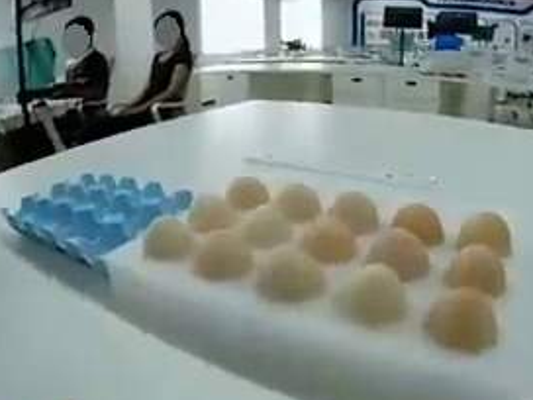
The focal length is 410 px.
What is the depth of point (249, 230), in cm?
31.2
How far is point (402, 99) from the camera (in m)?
2.75
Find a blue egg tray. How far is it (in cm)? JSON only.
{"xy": [93, 218], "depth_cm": 36.1}
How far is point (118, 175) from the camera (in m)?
0.60
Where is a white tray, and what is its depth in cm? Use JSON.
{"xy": [324, 361], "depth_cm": 21.6}
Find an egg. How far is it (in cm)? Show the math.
Location: (334, 257)
Opposite edges: (300, 240), (355, 240)
Size in pixels = 355 - 300 = 55 px
Physical size: about 3.9 cm
Depth = focal length * physical size / size in pixels = 410 * 3.9 / 55 = 29.1 cm
